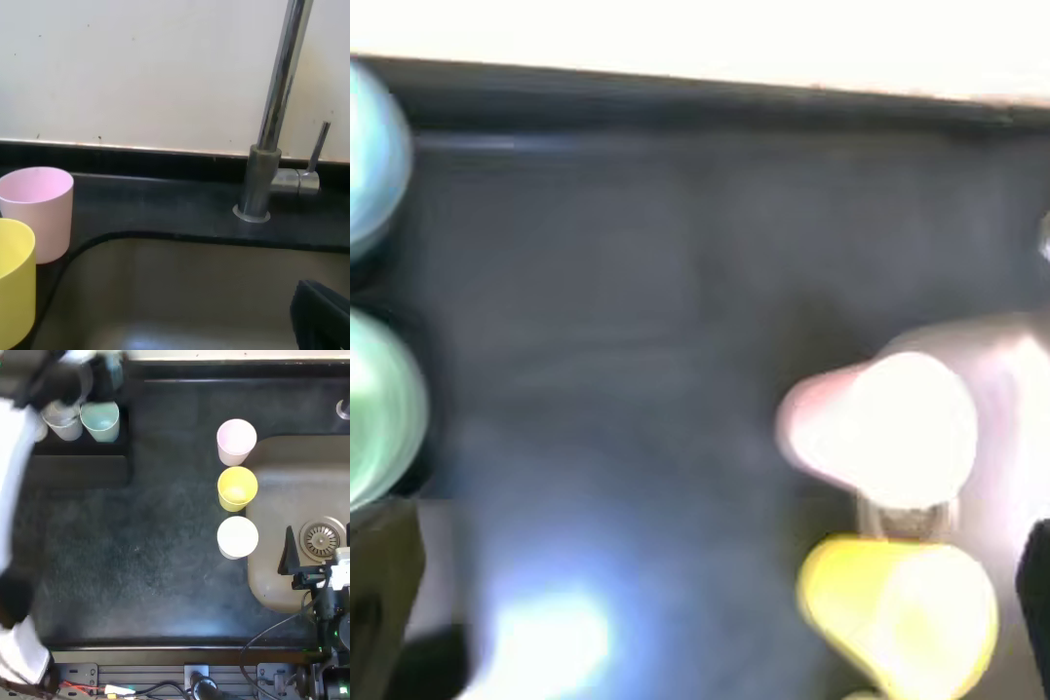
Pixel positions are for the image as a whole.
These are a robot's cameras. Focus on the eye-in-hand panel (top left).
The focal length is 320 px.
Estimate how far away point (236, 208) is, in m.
0.442
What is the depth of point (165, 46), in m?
0.439
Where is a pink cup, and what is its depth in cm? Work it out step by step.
Pixel: (35, 210)
Opposite edges: (2, 215), (71, 215)
Apparent span = 71 - 2 = 69 px
Real span ~ 6.5 cm
Depth = focal length * real span / apparent span = 320 * 6.5 / 69 = 30.1 cm
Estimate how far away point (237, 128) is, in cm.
48.3
